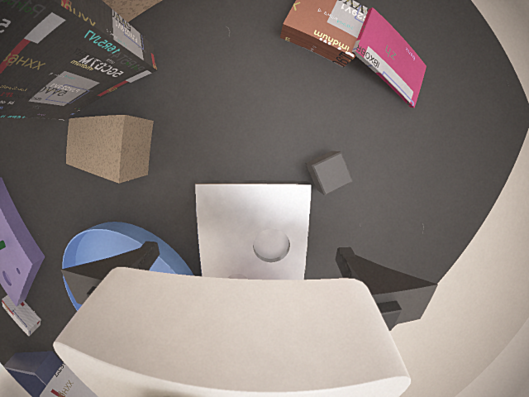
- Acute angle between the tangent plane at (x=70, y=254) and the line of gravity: 3°
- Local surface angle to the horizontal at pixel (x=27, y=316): 90°
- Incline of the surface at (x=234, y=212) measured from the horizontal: 0°
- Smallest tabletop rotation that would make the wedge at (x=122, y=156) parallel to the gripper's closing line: 8°
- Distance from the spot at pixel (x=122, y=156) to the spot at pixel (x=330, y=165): 13 centimeters
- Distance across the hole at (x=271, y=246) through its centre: 3 centimeters
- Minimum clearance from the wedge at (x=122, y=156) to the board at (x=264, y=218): 4 centimeters
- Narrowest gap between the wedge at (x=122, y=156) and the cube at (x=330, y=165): 12 centimeters
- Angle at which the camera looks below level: 77°
